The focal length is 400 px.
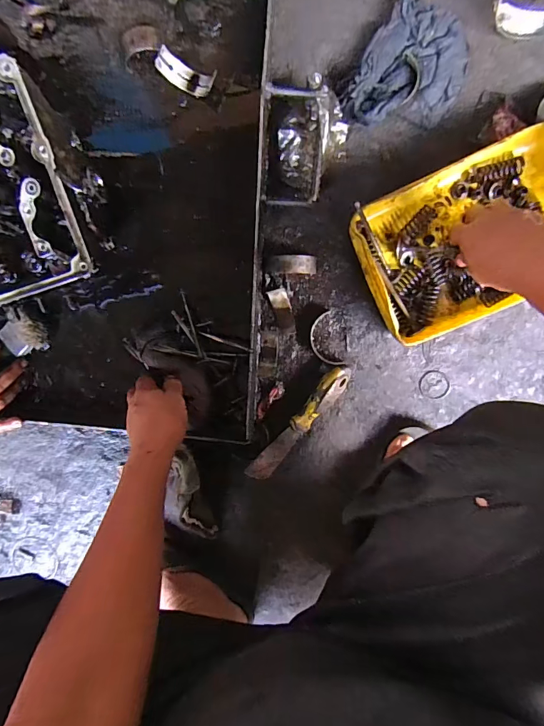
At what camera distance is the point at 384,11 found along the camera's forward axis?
19.42 inches

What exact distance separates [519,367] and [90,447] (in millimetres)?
615

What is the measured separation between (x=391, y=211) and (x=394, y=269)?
72mm

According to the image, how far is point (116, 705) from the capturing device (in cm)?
27.3

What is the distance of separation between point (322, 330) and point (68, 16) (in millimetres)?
515

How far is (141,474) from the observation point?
39.6cm

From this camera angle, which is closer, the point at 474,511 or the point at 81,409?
the point at 474,511

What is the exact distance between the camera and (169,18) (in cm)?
49.8

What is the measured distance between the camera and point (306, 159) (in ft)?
1.65

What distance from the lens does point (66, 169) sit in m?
0.44

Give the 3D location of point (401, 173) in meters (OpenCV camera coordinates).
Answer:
(0.166, -0.245, 0.519)

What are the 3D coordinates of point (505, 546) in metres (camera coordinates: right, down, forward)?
(0.120, 0.094, 0.206)

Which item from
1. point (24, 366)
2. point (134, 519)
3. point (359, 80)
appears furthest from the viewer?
point (24, 366)

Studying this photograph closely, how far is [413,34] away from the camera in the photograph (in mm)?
479

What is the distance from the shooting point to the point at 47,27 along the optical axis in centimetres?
51.6

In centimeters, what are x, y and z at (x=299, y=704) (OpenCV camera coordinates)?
(1.7, 21.0, 24.8)

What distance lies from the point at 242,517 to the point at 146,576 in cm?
26.8

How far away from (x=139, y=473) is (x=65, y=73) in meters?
0.52

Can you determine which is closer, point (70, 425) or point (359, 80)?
point (359, 80)

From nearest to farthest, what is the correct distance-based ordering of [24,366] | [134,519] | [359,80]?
[134,519], [359,80], [24,366]

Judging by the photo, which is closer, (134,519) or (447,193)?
(134,519)

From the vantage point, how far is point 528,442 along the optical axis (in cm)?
21.6

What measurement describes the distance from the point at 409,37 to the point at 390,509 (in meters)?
0.54
